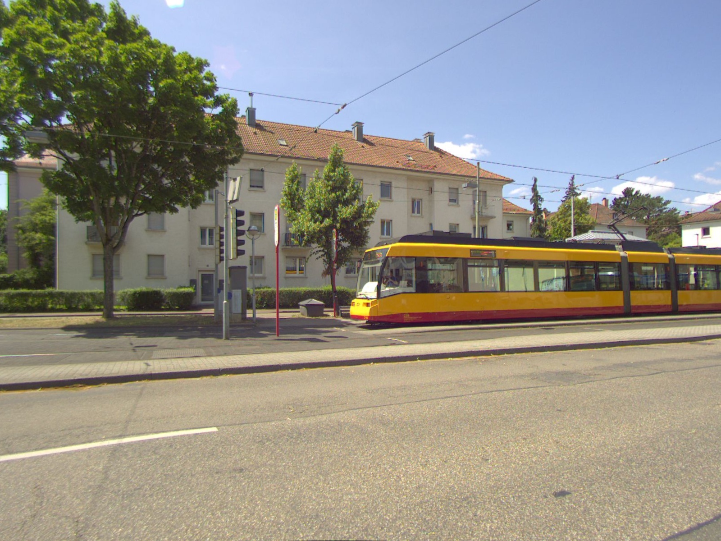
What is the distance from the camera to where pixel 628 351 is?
368 inches

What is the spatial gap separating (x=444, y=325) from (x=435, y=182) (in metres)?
24.3

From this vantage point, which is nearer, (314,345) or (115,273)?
(314,345)

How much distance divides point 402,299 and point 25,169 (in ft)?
132

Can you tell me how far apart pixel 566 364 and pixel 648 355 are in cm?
236

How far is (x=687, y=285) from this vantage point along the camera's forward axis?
22.9 m

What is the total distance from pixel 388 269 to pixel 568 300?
25.9ft

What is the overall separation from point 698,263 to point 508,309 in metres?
17.5

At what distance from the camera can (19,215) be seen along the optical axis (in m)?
34.8

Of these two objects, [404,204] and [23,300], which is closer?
[23,300]

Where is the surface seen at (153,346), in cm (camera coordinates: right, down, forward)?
(-488, 172, 1022)

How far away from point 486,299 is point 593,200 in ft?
246

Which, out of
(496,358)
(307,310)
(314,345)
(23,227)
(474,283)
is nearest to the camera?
(496,358)

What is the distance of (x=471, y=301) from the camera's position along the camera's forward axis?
16.9m

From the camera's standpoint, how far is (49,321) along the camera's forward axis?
582 inches

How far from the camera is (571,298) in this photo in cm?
1925

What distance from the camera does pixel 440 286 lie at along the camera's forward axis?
54.0 feet

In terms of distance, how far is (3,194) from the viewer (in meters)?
37.8

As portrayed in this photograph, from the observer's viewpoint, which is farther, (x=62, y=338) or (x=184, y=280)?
(x=184, y=280)

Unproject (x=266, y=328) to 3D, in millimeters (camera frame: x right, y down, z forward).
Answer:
(-3114, 1866, 14599)

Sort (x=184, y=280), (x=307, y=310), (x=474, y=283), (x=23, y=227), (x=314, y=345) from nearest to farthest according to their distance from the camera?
(x=314, y=345) < (x=474, y=283) < (x=307, y=310) < (x=184, y=280) < (x=23, y=227)

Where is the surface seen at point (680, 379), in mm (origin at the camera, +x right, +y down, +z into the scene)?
(4704, 1545, 6732)

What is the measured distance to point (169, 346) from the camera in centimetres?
1039
